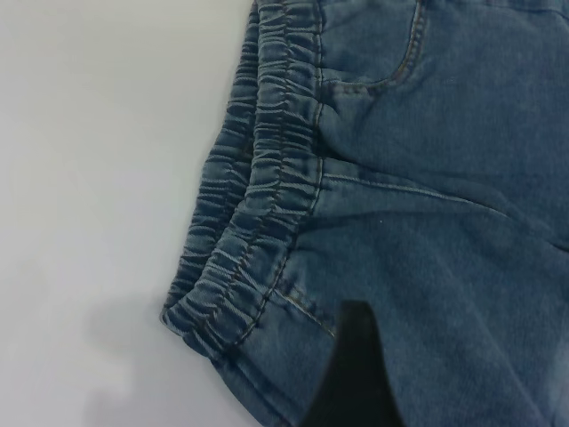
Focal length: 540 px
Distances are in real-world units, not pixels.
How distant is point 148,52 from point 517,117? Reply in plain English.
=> Just about 10.3 inches.
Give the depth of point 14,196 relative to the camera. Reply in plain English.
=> It's roughly 12.9 inches from the lens.
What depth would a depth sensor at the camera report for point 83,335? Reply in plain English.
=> Its depth is about 12.4 inches.
